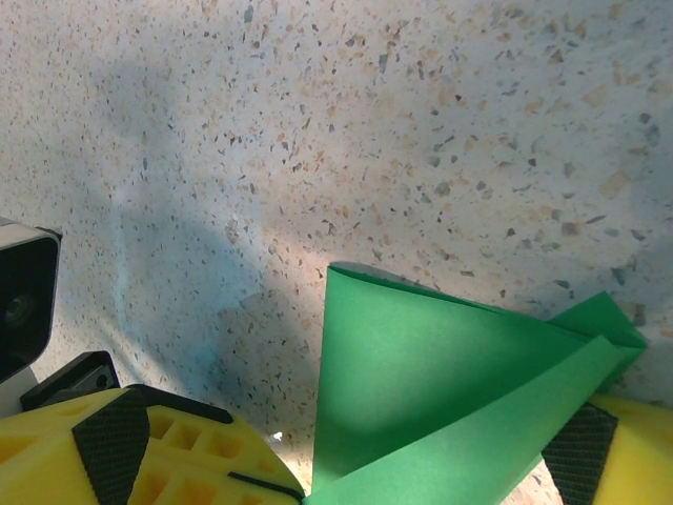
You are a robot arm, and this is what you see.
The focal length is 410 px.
Along the line the hand is pointing, how far ahead of the fingertips does the bright green paper sheet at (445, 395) lie? Answer in inches.
~0.4 inches
Compute the lateral displacement of the bright green paper sheet from the center of the fingertips. Answer in inches.
Right by 1.0 inches
